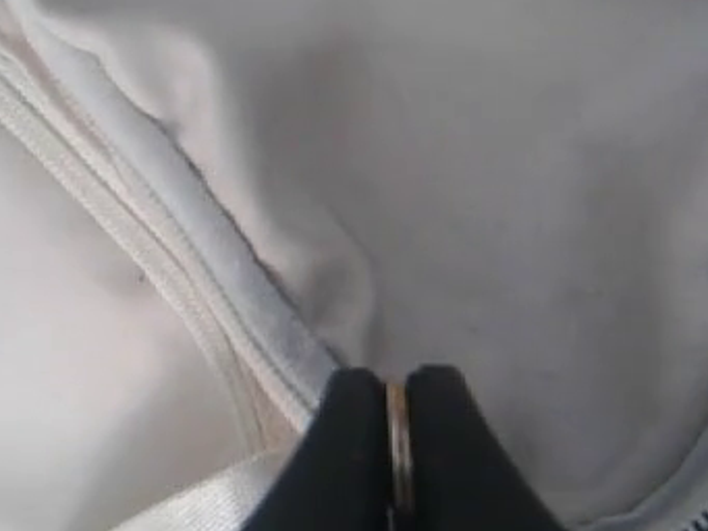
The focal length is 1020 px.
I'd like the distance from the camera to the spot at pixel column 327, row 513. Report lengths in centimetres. Approximately 8.7 centimetres.
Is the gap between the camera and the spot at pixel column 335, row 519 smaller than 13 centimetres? Yes.
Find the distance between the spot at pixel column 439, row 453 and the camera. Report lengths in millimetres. Approximately 96 millimetres.
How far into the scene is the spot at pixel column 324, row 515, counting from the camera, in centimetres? Approximately 8.6 centimetres.
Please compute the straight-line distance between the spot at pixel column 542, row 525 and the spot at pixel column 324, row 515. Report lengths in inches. Approximately 0.7 inches.
